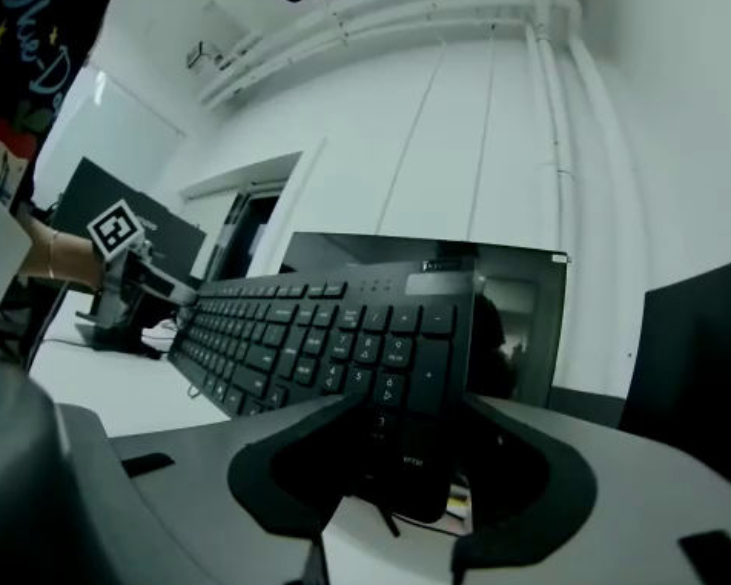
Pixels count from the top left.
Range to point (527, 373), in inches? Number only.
10.6
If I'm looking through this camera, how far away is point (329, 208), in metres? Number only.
0.914
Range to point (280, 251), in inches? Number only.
38.6
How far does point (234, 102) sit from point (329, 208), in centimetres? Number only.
289.3
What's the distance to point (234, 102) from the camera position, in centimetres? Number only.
229.1
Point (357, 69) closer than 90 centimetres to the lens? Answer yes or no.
No.
